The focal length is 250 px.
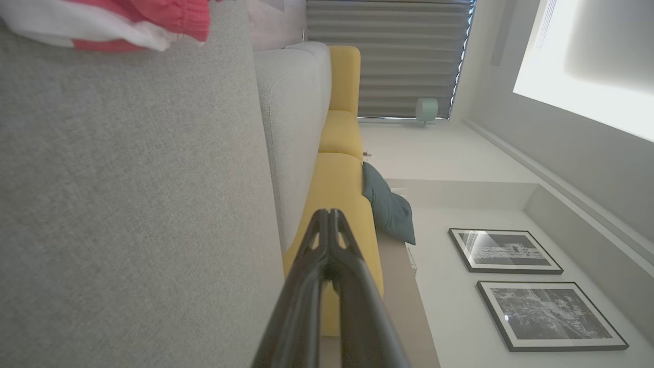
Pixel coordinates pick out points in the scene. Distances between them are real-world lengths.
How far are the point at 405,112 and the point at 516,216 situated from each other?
211.8 centimetres

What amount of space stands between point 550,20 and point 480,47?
34.16 inches

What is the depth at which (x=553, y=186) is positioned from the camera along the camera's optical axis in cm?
209.6

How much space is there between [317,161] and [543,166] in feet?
7.342

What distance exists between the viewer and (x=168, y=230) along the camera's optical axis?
0.178 m

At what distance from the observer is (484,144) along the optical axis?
2.867 meters

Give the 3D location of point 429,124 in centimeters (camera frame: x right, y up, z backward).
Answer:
(145.2, 99.7, -351.4)

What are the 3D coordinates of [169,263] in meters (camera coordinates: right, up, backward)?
(-0.115, -0.051, -0.181)

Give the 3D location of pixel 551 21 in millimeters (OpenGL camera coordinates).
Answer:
(2247, 1741, -2358)

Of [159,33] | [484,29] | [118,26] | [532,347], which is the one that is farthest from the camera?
[484,29]

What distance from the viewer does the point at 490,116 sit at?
312.9 centimetres

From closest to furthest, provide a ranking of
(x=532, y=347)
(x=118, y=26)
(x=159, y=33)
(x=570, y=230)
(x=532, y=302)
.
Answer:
1. (x=118, y=26)
2. (x=159, y=33)
3. (x=532, y=347)
4. (x=532, y=302)
5. (x=570, y=230)

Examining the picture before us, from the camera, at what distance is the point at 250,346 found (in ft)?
1.085

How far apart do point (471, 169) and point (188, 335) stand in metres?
2.554

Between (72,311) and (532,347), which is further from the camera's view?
(532,347)

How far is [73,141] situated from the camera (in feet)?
0.372

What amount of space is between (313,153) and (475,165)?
191.6 cm

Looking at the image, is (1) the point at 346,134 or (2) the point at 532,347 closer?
(2) the point at 532,347

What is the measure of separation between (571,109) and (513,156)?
0.610m

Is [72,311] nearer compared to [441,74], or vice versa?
[72,311]

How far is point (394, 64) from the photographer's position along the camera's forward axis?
335.2 cm

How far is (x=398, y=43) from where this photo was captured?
3.221 meters

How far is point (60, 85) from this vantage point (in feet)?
0.345
